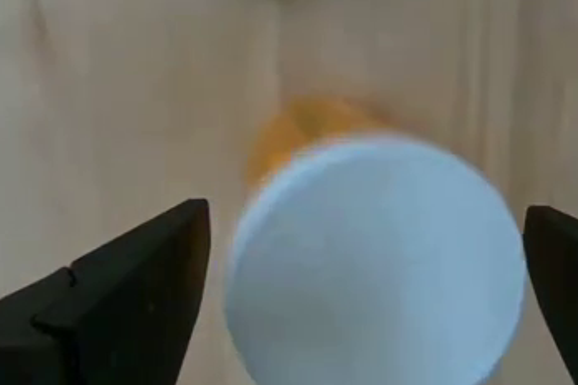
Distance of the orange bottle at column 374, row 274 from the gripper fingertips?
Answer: 3.5 centimetres
